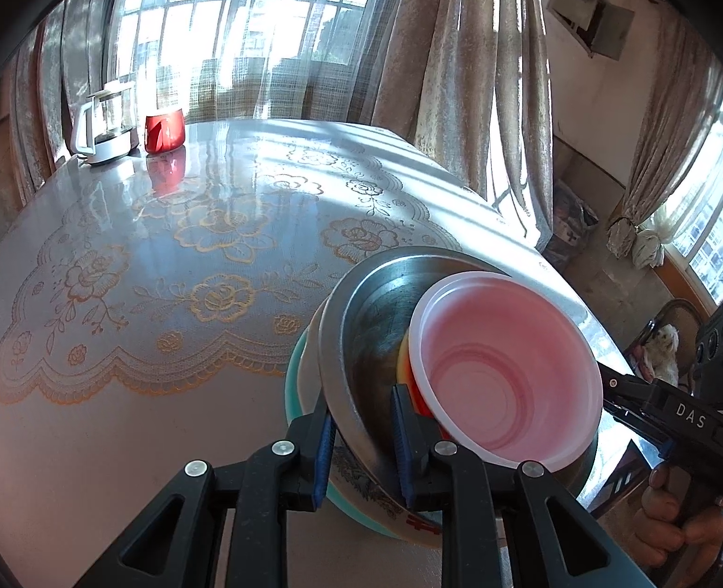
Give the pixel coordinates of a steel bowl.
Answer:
(366, 326)

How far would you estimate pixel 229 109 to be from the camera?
797 millimetres

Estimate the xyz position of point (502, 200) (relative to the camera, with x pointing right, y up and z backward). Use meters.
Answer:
(0.594, 0.405, -1.080)

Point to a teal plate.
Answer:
[291,392]

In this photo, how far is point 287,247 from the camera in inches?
11.10

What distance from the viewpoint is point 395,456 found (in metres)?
0.090

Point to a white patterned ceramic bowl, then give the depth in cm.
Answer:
[366, 487], 10.5 cm

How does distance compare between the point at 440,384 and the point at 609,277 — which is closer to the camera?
the point at 440,384

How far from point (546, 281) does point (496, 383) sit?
30.3 centimetres

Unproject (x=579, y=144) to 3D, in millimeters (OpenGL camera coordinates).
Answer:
(1535, 1107, -1417)

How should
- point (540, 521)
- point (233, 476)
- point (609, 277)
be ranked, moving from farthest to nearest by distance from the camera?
point (609, 277), point (233, 476), point (540, 521)

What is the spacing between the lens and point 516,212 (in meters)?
1.137

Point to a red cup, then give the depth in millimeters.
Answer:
[165, 131], 386 millimeters

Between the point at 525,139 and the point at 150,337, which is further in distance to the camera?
the point at 525,139

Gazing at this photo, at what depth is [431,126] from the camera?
2.783ft

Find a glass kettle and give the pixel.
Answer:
(103, 124)

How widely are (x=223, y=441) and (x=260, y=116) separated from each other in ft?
3.352

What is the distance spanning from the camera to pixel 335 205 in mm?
366

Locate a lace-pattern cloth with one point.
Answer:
[178,270]

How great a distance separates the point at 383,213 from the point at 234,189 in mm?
206

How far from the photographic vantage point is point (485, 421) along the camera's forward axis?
0.145 m

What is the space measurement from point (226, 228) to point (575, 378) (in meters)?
0.336

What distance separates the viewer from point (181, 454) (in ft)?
0.421
